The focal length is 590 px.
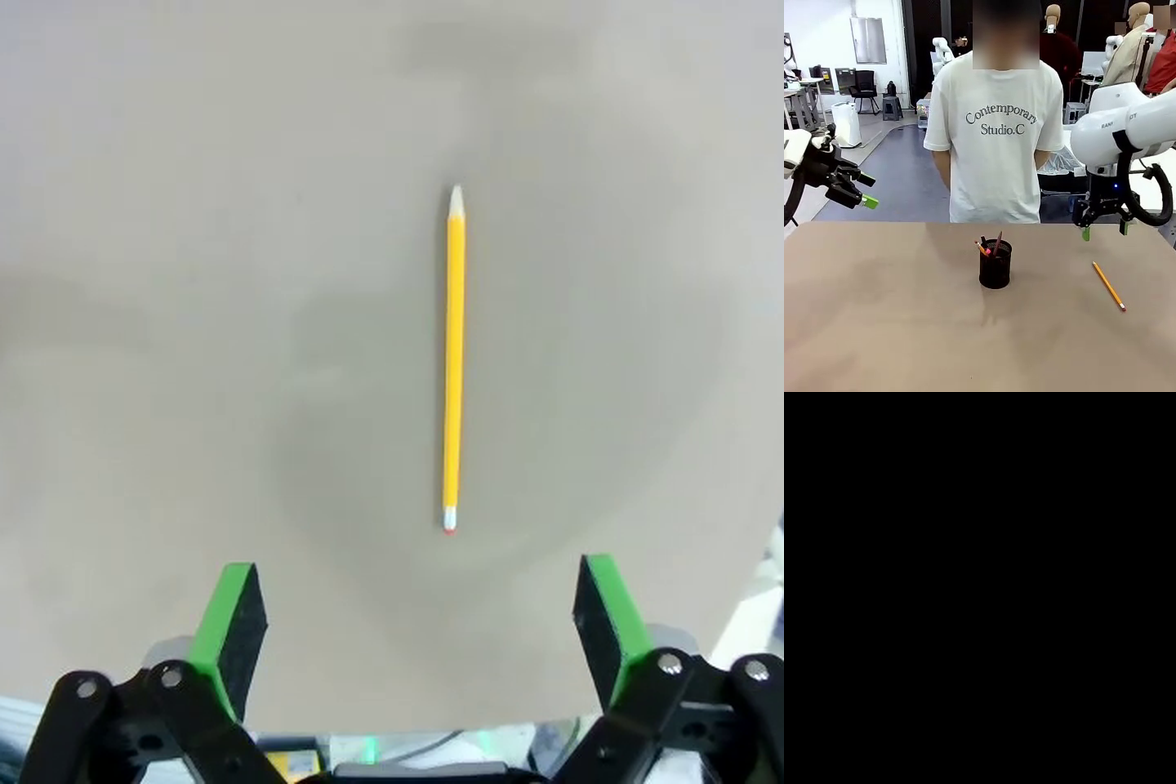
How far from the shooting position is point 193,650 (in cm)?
10.8

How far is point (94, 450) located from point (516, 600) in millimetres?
268

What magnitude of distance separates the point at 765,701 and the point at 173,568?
1.057 ft

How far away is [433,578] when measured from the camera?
0.343 meters

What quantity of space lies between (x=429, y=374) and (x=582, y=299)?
8.3 cm

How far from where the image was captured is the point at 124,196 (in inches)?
9.51

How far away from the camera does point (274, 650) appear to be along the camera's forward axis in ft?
1.187

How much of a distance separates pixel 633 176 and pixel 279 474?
232mm

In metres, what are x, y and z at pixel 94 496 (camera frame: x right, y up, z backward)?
(-0.169, -0.058, -0.304)

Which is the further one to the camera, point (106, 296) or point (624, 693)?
point (106, 296)

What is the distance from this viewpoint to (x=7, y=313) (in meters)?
0.257

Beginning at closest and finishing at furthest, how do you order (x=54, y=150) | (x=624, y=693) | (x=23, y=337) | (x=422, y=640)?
(x=624, y=693)
(x=54, y=150)
(x=23, y=337)
(x=422, y=640)

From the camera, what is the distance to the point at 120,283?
0.258 m

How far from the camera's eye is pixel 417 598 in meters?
0.349

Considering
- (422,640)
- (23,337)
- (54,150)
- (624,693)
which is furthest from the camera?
(422,640)

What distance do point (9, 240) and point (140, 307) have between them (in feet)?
0.262

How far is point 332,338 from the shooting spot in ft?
0.911

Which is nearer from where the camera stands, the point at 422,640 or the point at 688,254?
the point at 688,254

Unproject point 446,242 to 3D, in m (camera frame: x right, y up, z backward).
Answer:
(0.024, 0.067, -0.261)

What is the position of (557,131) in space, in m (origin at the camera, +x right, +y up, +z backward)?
(0.074, 0.118, -0.243)

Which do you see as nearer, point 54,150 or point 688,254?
point 54,150

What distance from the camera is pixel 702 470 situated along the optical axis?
12.87 inches

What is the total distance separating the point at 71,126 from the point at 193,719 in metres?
0.250
